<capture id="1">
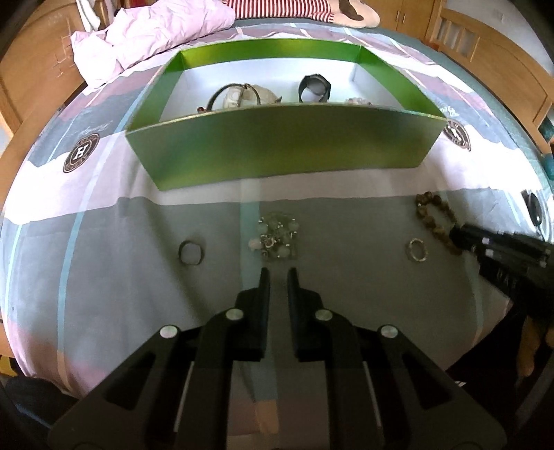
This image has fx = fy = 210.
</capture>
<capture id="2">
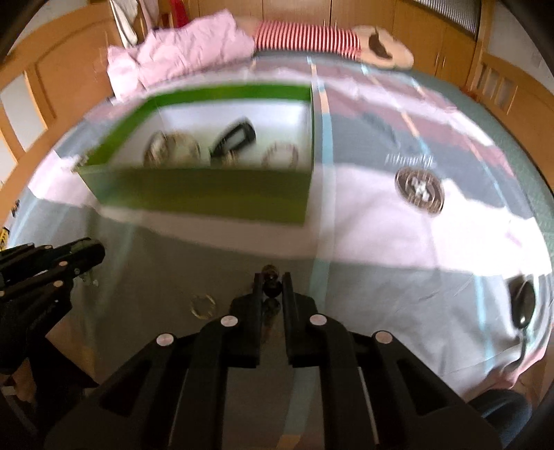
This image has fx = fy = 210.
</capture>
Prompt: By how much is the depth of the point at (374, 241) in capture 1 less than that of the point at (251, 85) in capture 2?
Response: 0.111 metres

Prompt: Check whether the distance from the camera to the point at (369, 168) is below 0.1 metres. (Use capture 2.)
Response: No

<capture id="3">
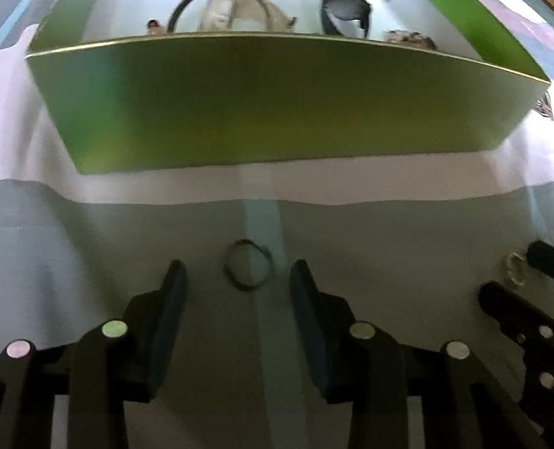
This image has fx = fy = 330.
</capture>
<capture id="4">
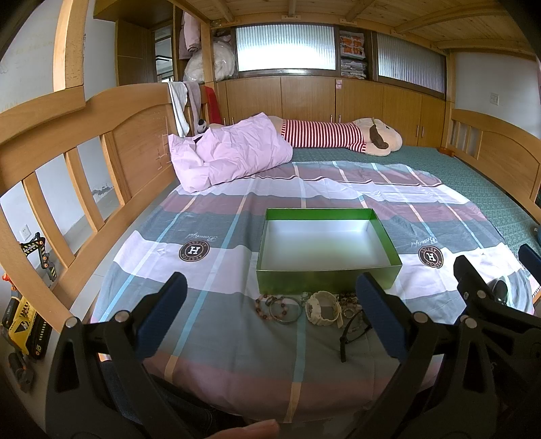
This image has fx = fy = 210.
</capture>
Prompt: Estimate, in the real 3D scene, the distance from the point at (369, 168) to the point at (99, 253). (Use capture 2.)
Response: 0.315 metres

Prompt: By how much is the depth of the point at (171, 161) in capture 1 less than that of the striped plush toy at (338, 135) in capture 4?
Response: 1.023 metres

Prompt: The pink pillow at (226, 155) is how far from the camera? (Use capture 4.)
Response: 0.818 metres

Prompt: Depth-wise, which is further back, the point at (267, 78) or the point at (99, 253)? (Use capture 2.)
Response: The point at (267, 78)

